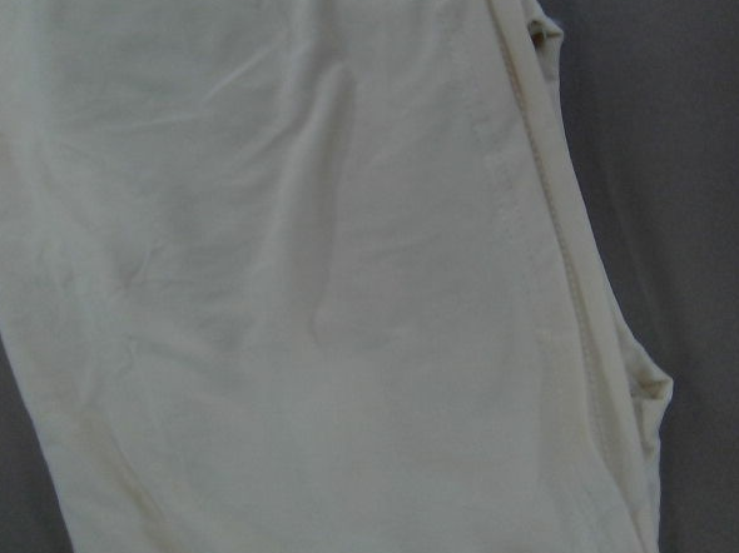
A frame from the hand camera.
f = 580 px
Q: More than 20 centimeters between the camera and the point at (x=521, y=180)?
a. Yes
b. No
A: a. Yes
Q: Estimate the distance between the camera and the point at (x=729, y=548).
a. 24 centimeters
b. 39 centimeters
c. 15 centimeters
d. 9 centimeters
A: a. 24 centimeters
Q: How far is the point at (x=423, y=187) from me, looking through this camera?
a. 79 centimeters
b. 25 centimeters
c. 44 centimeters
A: b. 25 centimeters
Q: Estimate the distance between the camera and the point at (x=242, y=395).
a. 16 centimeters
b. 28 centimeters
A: b. 28 centimeters
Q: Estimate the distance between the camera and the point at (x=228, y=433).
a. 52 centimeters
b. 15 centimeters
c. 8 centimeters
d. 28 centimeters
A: d. 28 centimeters
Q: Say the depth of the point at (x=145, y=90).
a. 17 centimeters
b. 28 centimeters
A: b. 28 centimeters
